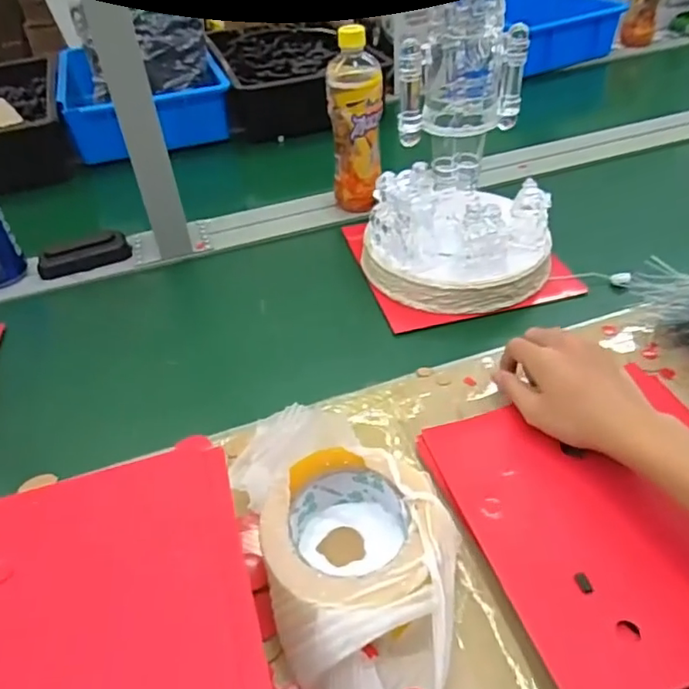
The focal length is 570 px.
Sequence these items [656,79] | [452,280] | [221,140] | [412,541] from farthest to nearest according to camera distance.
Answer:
[656,79], [221,140], [452,280], [412,541]

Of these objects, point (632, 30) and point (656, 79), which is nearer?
point (632, 30)

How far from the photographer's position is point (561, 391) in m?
0.42

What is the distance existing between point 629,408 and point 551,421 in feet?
0.18

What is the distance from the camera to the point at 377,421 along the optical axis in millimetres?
496

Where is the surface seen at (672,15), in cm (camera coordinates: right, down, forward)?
(76.2, -76.4, 133.4)

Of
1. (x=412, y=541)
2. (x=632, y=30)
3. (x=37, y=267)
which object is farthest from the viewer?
(x=632, y=30)

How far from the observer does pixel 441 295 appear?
59.8 centimetres

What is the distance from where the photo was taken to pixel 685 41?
4.100ft

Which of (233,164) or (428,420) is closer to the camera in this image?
(428,420)

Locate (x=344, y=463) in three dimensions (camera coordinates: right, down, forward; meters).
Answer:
(0.000, 0.083, 0.398)

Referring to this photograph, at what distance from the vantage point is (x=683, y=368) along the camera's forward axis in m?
0.52

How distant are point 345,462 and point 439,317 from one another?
0.838 ft

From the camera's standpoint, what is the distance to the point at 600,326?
578 mm

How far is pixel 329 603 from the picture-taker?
323mm

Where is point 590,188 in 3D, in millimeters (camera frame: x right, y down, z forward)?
(561, -355, 1308)

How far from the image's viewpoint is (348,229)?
0.75 m

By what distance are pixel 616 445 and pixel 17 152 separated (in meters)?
0.89

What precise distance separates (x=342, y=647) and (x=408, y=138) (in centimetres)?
47.1

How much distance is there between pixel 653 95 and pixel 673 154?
0.37 metres

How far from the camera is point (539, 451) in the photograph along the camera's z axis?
1.486 feet

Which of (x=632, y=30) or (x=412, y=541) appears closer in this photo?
(x=412, y=541)

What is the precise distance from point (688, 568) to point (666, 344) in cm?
24.2
